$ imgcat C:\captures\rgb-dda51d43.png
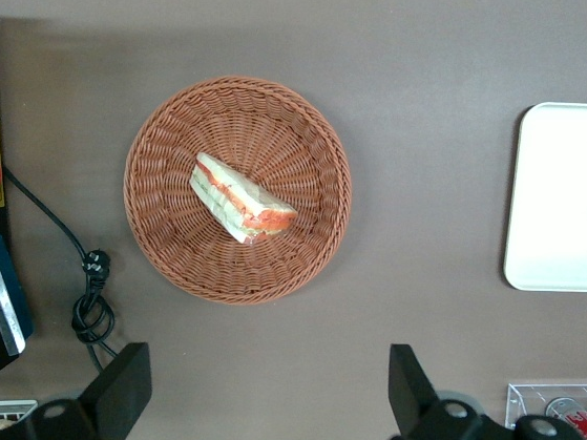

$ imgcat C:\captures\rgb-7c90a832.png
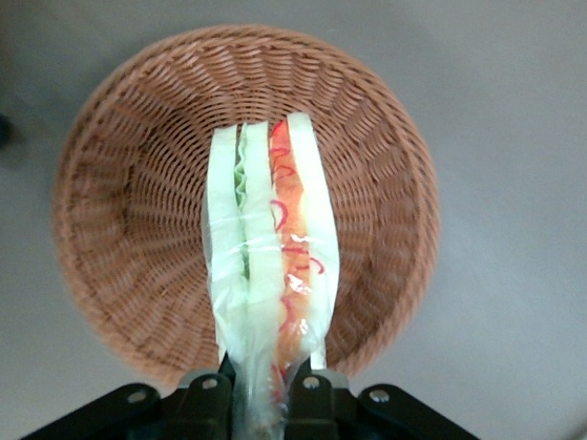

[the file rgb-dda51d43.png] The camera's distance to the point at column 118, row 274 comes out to 0.601 m.
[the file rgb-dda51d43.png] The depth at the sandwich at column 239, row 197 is 0.469 m.
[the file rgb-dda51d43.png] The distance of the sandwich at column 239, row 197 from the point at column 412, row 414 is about 0.376 m.
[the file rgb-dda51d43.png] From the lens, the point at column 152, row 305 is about 0.607 m away.
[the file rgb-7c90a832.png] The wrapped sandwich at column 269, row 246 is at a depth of 0.142 m.
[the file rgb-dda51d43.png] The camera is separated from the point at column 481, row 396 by 0.618 m.
